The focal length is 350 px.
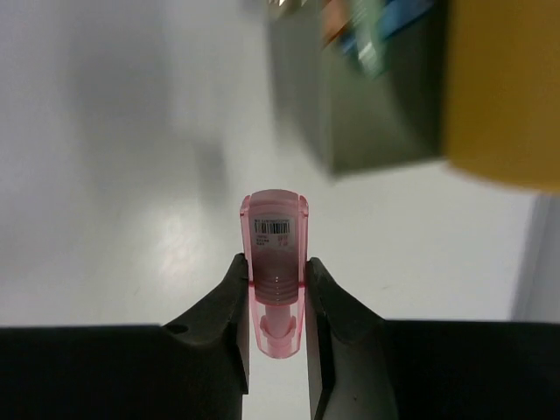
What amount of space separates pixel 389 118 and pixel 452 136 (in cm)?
5.6

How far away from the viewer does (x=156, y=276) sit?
0.276 metres

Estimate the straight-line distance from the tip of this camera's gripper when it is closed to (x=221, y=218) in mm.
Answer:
144

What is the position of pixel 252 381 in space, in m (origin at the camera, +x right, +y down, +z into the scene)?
(-0.033, 0.164, 0.337)

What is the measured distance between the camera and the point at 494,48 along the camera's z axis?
0.593 ft

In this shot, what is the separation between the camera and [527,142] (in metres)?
0.175

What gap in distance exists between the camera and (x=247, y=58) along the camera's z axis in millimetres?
257

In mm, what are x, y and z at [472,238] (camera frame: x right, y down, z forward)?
(215, 28, 397)

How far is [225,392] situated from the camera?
0.236 ft

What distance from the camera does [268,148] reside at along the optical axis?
281 mm

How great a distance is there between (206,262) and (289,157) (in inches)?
4.41

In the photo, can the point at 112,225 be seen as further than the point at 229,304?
Yes

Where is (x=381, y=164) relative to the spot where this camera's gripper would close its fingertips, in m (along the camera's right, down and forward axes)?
(0.063, -0.053, 0.068)

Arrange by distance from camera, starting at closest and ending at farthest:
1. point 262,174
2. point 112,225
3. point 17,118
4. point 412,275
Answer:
point 17,118 < point 112,225 < point 262,174 < point 412,275

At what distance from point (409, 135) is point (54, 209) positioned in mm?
258

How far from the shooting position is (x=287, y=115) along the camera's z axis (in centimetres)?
28.0

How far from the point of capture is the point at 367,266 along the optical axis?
0.351 meters

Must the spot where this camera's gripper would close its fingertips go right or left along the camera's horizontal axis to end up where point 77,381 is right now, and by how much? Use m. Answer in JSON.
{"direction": "left", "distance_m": 0.016}

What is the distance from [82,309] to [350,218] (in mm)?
237

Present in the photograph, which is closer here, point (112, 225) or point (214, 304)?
point (214, 304)

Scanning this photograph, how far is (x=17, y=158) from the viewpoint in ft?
0.729

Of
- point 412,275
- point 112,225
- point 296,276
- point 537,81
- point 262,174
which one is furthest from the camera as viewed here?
point 412,275

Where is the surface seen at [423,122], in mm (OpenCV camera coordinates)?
(103, -68, 256)

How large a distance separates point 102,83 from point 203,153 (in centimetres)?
8.0

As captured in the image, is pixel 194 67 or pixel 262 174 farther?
pixel 262 174

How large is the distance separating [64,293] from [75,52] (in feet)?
0.558

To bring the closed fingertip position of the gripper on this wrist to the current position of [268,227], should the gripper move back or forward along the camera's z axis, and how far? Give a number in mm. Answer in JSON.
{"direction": "back", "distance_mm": 21}
